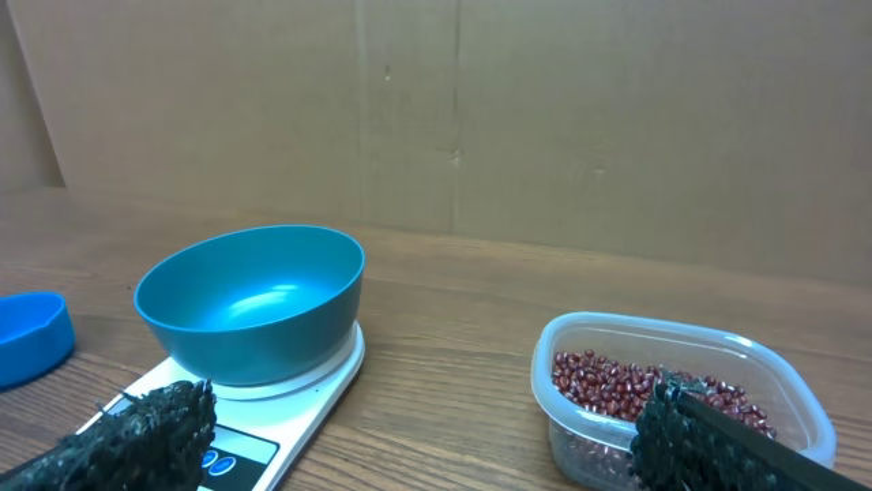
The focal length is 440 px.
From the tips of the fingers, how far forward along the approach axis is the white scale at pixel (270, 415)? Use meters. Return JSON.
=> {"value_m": 0.161}
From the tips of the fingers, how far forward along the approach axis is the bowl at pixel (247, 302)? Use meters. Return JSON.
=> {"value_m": 0.273}
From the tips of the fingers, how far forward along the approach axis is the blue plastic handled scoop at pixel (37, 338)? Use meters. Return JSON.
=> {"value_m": 0.227}
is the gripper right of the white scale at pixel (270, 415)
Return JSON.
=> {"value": true}
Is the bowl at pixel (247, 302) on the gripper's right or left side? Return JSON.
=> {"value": "left"}
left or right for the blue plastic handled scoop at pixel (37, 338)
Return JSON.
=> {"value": "left"}
